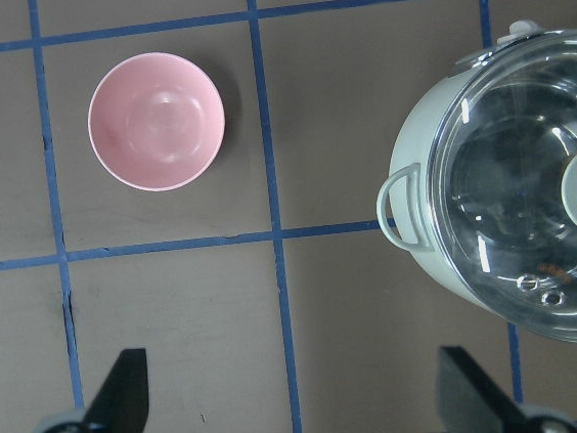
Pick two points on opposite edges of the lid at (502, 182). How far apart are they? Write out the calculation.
Physical span ≈ 20.9 cm
Endpoints: (502, 50), (502, 314)
Span in pixels = 314 − 50 = 264 px
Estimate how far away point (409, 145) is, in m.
0.421
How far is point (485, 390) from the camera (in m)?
0.117
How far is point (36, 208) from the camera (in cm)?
52.3
